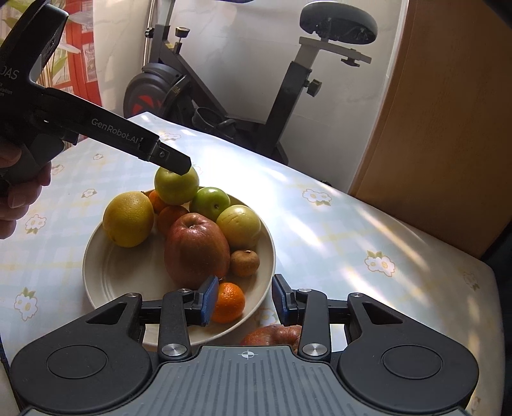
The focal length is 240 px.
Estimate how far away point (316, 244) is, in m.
0.28
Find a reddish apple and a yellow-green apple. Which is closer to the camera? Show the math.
Reddish apple: at (196, 252), depth ~ 19.0 cm
Yellow-green apple: at (176, 186), depth ~ 22.8 cm
Compare the depths: 19.0 < 22.8
Closer: reddish apple
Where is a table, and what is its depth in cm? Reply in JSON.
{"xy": [336, 230], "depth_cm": 30.1}
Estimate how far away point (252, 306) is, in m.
0.20
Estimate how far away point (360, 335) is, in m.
0.06
